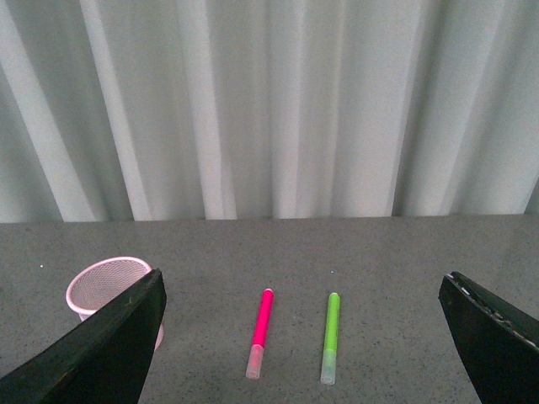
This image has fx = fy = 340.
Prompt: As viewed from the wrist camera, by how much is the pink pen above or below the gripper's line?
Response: 0.278 m down

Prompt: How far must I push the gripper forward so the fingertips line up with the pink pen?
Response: ~0.240 m

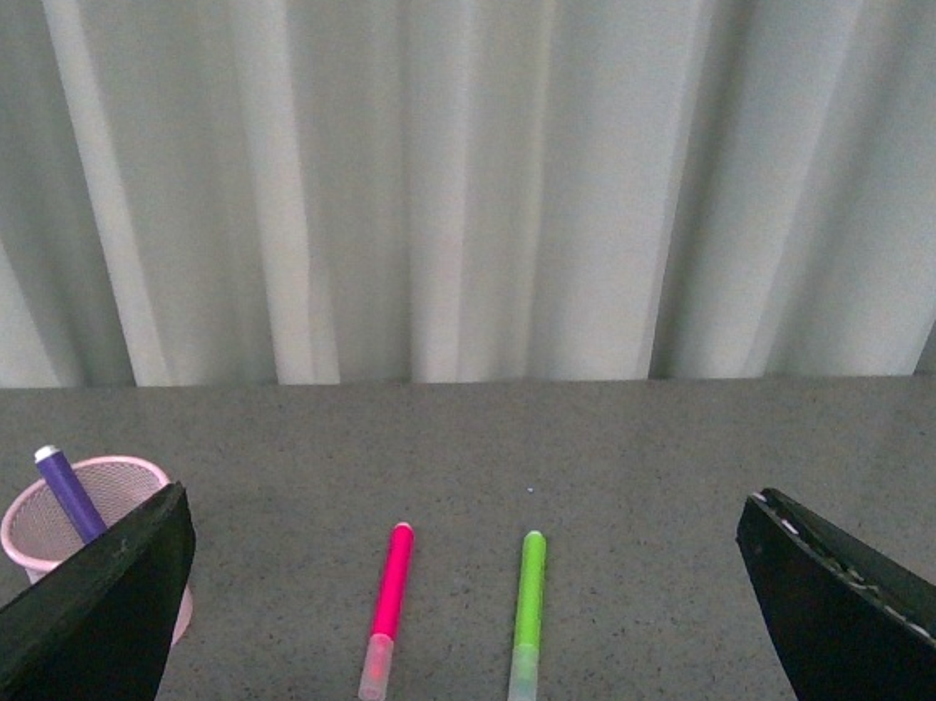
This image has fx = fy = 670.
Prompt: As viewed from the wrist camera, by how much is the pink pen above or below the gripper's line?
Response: 0.276 m down

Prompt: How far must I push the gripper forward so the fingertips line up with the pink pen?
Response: ~0.217 m

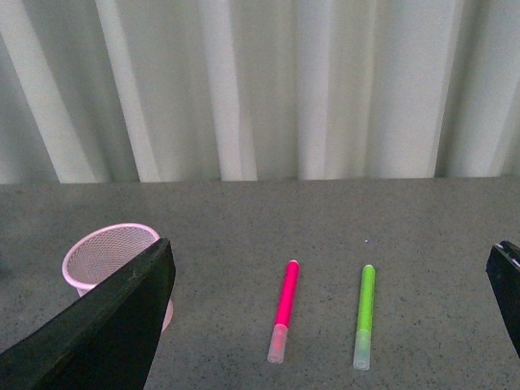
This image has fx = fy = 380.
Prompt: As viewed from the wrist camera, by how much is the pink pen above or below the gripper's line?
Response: 0.277 m down

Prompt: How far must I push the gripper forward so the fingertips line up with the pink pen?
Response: ~0.246 m

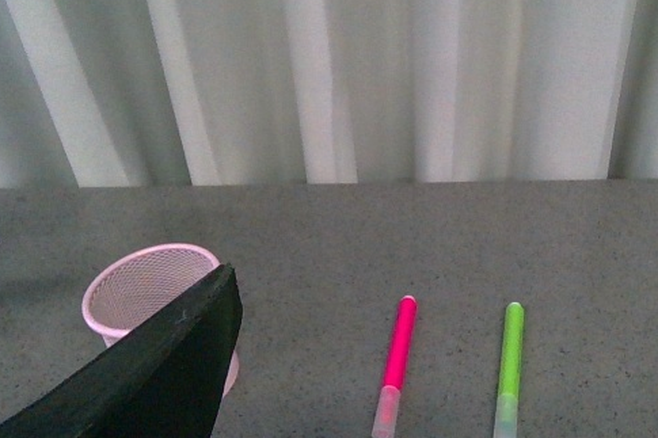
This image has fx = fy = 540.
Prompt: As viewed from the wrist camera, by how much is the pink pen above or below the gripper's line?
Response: 0.277 m down

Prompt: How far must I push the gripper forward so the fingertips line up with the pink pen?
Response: ~0.215 m

